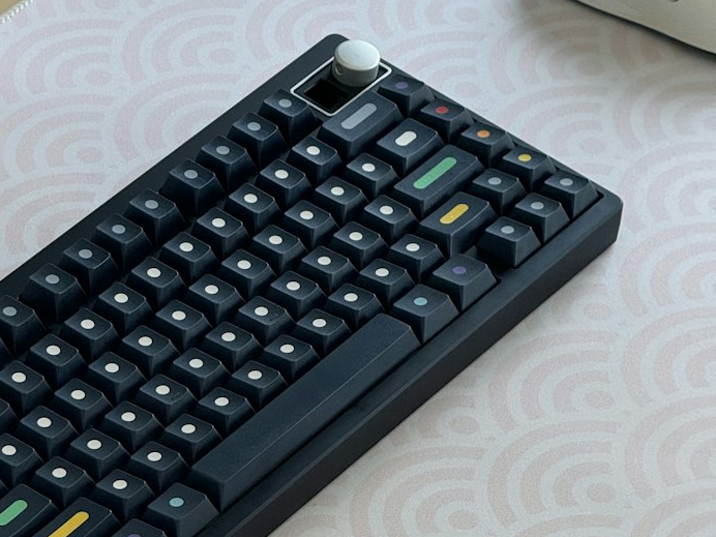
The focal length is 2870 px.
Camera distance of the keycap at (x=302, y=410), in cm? I'd say 103.8 centimetres.
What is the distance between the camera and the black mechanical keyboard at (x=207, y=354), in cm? Its depth is about 105.3 centimetres.
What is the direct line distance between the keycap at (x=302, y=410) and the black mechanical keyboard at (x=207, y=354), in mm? roughly 43 millimetres
